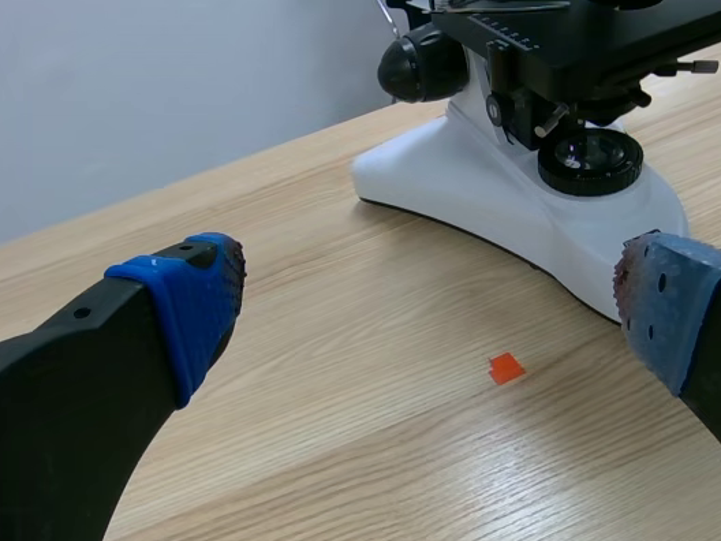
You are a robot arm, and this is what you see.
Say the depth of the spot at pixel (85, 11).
1013 mm
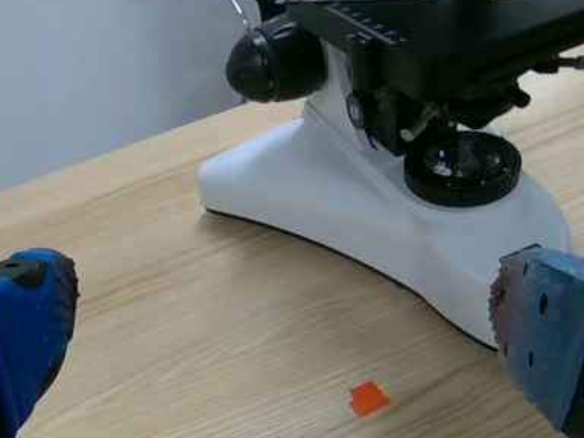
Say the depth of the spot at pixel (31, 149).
1213 mm
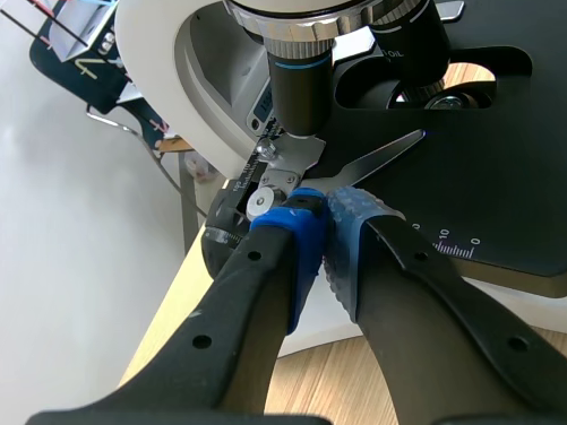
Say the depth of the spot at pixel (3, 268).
981 mm
